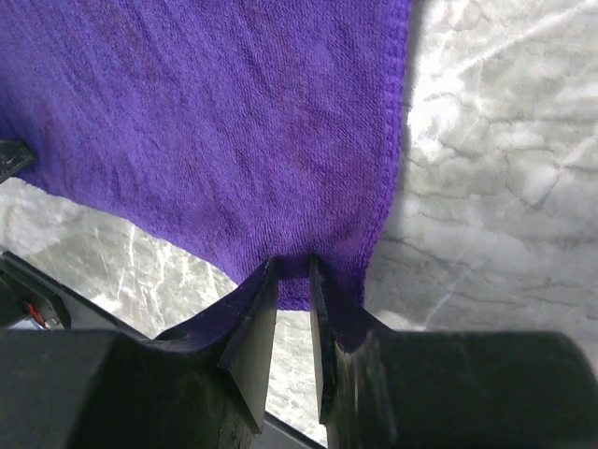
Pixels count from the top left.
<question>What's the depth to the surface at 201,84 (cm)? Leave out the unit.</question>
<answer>13.4</answer>
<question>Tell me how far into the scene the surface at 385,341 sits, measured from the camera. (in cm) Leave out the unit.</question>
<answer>3.6</answer>
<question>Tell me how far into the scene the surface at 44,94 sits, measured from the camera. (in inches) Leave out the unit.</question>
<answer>7.7</answer>
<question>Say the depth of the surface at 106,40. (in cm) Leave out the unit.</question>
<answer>15.1</answer>
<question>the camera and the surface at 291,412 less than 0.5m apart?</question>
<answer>yes</answer>
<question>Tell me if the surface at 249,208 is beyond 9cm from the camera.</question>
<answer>yes</answer>
